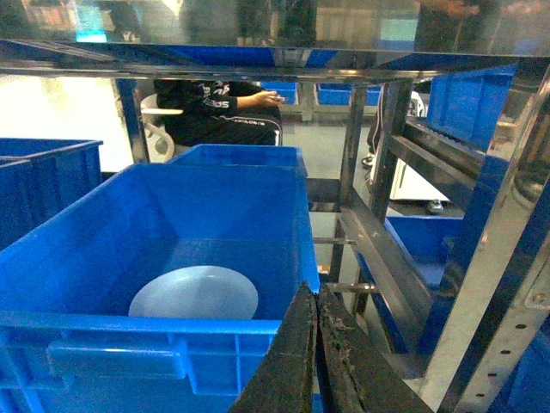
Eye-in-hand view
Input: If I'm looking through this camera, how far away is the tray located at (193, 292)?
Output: Approximately 56.5 cm.
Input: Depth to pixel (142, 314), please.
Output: It's roughly 49.0 cm from the lens.
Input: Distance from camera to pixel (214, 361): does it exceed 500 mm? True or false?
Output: false
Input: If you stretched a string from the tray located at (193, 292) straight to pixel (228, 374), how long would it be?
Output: I get 29.3 cm.
